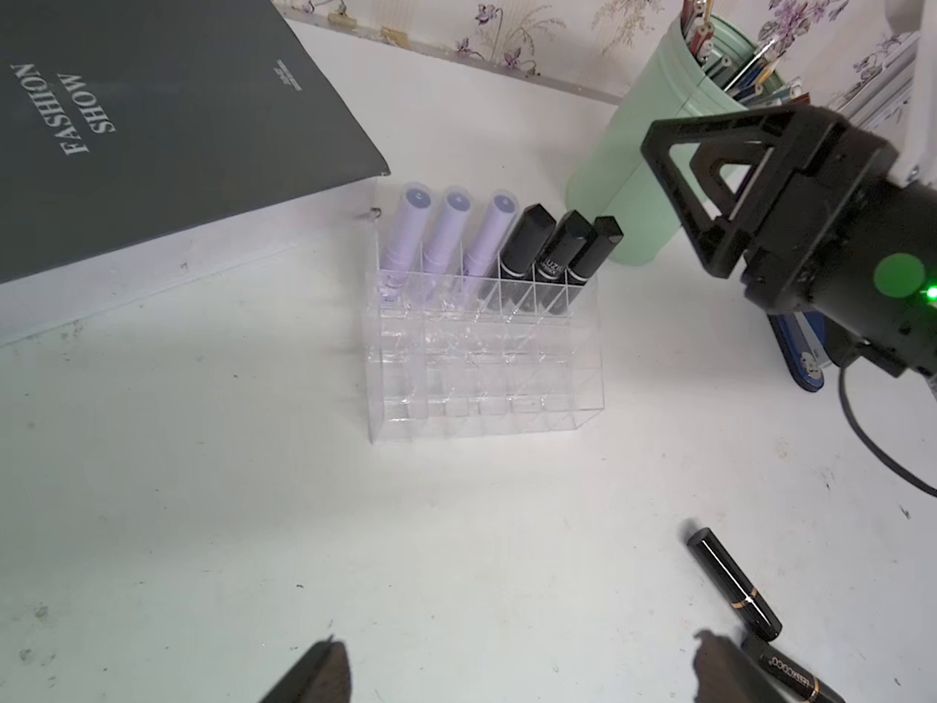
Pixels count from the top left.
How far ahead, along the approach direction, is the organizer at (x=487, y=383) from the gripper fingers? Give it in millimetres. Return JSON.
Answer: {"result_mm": 244}
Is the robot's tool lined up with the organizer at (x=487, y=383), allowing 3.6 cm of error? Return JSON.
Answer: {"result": false}
